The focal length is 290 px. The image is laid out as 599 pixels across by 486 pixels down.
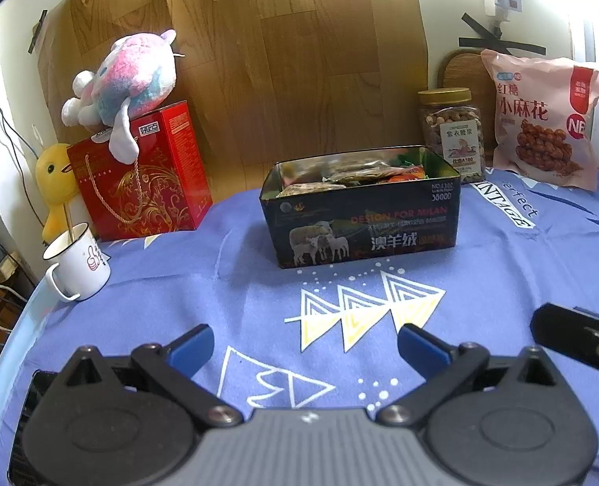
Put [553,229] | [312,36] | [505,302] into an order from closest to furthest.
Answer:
[505,302] → [553,229] → [312,36]

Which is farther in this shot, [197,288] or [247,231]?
[247,231]

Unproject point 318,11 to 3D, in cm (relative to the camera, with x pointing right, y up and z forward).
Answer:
(2.6, 35.9, 34.6)

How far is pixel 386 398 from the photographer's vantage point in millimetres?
175

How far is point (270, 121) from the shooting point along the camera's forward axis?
46.4cm

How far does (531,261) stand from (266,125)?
1.434 ft

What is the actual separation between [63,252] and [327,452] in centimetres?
39.3

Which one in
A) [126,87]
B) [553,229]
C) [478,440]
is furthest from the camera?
[126,87]

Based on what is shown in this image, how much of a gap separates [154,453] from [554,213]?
1.504 feet

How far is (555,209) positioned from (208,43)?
22.98 inches

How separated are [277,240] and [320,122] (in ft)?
0.89

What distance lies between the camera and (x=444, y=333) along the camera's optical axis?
20.7cm

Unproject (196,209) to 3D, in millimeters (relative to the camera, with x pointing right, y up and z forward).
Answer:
(-162, 53, 440)

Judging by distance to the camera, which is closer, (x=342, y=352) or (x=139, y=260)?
(x=342, y=352)

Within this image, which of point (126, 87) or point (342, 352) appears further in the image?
point (126, 87)

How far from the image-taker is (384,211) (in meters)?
0.27

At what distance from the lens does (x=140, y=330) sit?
0.882 feet

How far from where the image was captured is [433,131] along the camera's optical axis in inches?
15.28

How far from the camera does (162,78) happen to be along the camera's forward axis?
13.21 inches

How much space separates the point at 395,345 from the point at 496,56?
0.50 metres

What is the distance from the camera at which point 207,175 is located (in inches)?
20.28

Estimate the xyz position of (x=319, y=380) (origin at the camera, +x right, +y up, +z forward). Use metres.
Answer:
(0.014, -0.100, 0.197)

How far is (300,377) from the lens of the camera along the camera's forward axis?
202mm
